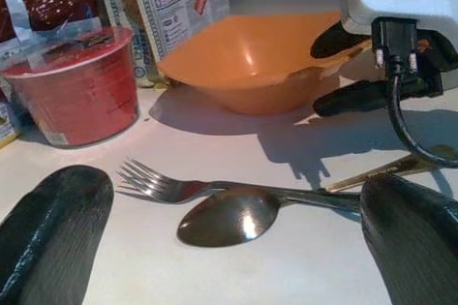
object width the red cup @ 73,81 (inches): 4.0
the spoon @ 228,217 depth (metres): 0.247
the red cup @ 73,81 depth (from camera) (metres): 0.333
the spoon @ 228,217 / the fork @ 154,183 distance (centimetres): 7.1
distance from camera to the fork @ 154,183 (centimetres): 29.2
